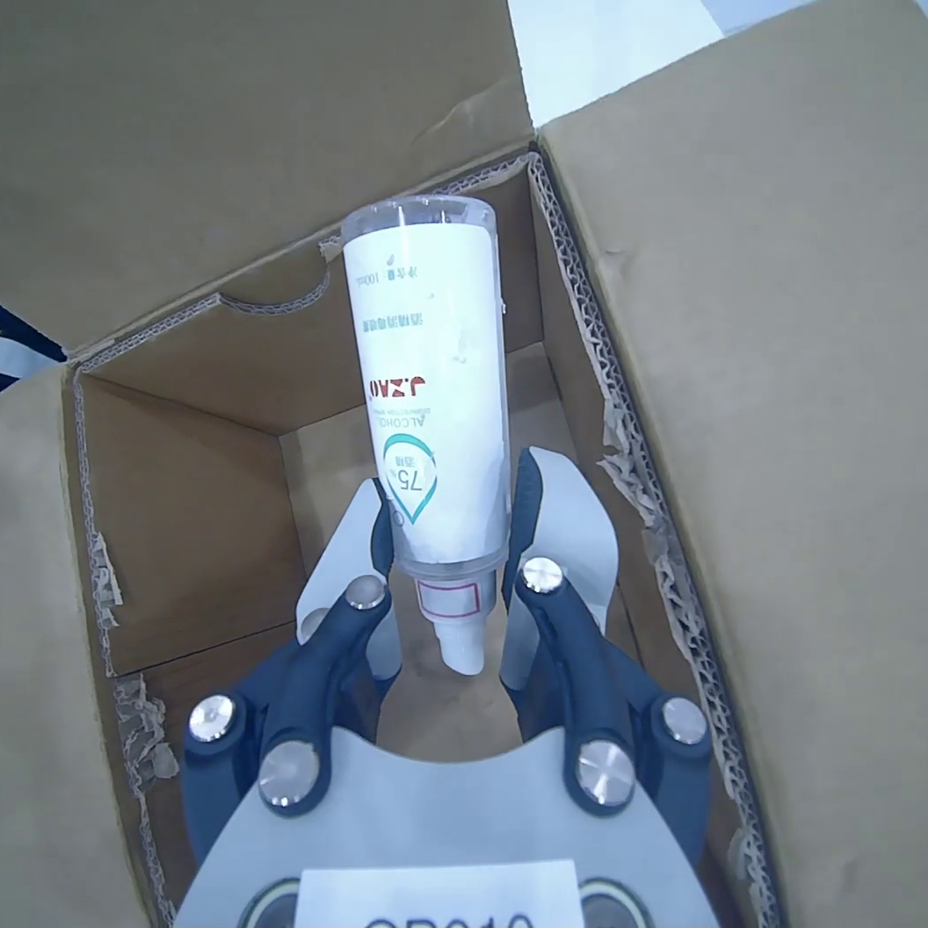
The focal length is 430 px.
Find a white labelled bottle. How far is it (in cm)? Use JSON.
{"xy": [426, 394], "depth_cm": 9.4}
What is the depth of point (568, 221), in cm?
14.5
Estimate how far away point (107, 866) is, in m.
0.149
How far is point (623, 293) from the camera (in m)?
0.132
